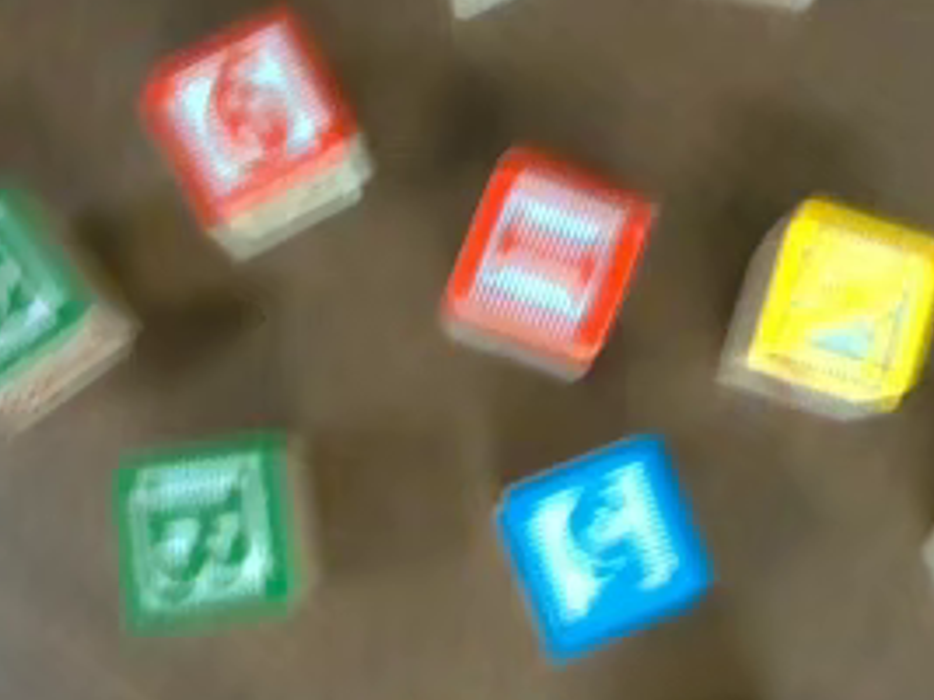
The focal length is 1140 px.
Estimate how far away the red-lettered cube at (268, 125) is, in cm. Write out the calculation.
Actual size ≈ 3.3 cm
Edges: (179, 176), (338, 87)
Size in pixels = √((338 - 179)² + (176 - 87)²) = 182 px
Distance = focal length × actual size / size in pixels = 1140 × 3.3 / 182 = 20.7 cm
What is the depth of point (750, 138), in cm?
24.7
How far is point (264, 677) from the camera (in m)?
0.229
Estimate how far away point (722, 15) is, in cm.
24.9
